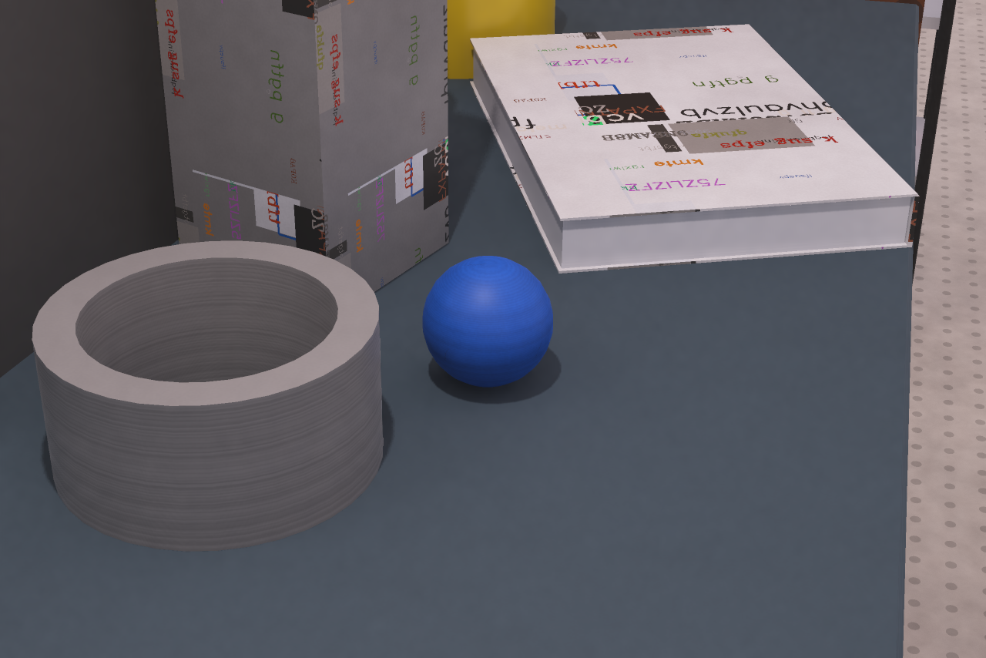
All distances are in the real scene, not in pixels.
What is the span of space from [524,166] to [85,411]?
0.271 metres

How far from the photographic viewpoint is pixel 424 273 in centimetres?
59.4

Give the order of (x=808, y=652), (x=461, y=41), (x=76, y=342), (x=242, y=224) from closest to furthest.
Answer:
(x=808, y=652) → (x=76, y=342) → (x=242, y=224) → (x=461, y=41)

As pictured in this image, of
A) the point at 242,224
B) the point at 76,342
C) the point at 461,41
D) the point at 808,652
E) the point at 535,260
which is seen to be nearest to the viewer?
the point at 808,652

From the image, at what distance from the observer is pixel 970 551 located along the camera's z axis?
172.9 centimetres

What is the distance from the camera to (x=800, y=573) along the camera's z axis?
43.7 centimetres

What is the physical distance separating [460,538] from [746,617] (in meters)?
0.084

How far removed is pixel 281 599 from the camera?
426 millimetres

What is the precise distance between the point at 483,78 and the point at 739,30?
133mm

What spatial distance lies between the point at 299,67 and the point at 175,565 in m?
0.172

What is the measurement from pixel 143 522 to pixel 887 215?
1.038 ft

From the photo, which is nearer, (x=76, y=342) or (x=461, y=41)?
(x=76, y=342)

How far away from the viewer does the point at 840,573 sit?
43.8 centimetres

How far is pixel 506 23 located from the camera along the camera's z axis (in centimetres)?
76.9

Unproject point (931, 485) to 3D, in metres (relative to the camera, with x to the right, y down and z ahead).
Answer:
(0.510, 0.181, 1.839)

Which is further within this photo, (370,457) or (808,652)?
(370,457)

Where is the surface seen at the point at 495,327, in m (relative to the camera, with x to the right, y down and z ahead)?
(0.001, -0.001, 0.496)

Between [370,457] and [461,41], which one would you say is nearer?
[370,457]

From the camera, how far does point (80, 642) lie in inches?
16.13

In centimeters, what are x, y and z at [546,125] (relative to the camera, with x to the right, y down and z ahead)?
(2.2, -8.5, 66.3)

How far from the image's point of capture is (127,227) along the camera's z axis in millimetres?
582

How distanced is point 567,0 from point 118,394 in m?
0.524

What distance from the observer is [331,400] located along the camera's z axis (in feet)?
1.448
